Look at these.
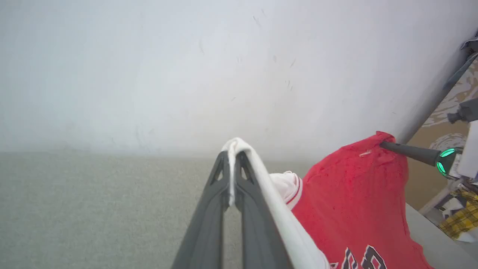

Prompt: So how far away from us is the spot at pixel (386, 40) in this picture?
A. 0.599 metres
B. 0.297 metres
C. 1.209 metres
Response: A. 0.599 metres

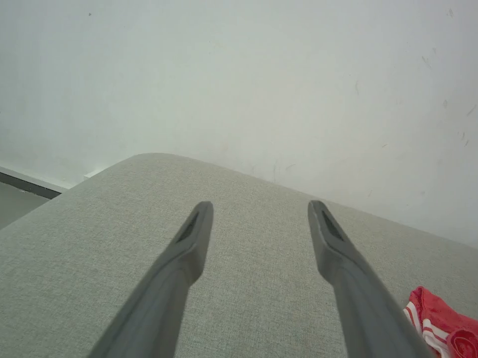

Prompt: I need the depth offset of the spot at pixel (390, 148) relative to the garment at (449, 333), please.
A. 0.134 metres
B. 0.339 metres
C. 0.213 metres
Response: B. 0.339 metres

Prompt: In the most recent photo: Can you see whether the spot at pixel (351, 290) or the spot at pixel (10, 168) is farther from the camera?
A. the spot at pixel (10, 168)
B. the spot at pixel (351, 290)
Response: A. the spot at pixel (10, 168)

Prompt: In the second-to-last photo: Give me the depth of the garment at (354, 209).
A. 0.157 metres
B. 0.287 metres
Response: B. 0.287 metres

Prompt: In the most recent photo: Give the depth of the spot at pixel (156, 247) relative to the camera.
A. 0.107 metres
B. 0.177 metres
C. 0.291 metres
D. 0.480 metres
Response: C. 0.291 metres

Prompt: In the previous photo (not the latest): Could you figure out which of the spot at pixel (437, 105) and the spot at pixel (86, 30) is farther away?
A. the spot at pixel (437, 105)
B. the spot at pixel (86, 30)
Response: A. the spot at pixel (437, 105)

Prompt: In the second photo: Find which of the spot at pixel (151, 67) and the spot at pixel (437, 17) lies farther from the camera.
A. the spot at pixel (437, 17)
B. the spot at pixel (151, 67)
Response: B. the spot at pixel (151, 67)

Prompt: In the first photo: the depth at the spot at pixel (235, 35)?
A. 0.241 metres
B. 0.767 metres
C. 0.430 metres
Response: C. 0.430 metres

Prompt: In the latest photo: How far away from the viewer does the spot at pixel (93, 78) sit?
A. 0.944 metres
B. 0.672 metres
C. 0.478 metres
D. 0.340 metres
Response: B. 0.672 metres

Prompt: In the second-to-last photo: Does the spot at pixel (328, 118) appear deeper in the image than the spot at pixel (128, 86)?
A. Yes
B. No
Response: A. Yes

